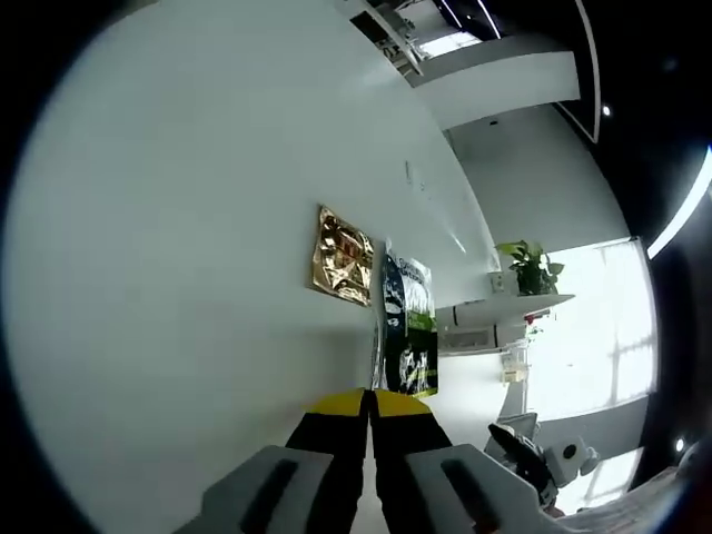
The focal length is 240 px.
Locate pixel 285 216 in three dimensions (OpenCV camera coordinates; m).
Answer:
(-0.051, -0.041, 0.137)

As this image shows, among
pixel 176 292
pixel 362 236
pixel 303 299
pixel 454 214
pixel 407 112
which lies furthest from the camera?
pixel 454 214

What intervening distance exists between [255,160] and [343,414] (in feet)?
0.49

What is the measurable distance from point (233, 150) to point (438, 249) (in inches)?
12.92

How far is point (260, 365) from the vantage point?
4.23 inches

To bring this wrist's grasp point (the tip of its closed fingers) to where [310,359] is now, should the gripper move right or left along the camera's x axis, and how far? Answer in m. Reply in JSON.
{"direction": "left", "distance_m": 0.031}

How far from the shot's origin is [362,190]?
21.4cm

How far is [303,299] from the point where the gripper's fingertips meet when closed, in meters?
0.06

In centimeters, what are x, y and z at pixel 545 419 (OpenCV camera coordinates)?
(183.0, 141.0, 155.5)

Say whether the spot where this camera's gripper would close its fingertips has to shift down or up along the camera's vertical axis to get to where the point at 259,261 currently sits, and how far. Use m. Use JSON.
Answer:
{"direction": "up", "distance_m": 0.061}

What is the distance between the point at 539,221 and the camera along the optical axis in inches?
77.83

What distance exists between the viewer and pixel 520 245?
921 millimetres

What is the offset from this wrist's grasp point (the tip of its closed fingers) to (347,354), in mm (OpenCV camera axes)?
(-11, 1, 37)

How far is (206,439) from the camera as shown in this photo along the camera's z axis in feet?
0.23

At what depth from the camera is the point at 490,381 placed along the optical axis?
649 mm

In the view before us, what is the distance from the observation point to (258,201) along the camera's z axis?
0.12 m

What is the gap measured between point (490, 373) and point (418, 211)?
614mm

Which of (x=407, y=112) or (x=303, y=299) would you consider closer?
(x=303, y=299)

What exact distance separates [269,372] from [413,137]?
47.4 centimetres

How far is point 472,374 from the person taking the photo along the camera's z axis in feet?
1.44

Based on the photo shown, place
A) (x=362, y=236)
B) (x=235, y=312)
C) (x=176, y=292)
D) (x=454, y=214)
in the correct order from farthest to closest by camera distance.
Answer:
1. (x=454, y=214)
2. (x=362, y=236)
3. (x=235, y=312)
4. (x=176, y=292)

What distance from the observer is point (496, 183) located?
91.20 inches

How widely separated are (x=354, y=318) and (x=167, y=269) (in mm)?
129

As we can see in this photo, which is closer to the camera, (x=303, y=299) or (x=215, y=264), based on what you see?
(x=215, y=264)

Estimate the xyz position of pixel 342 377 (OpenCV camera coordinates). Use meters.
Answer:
(-0.017, 0.066, 0.152)

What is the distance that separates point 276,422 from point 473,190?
298.2 centimetres

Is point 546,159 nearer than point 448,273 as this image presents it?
No
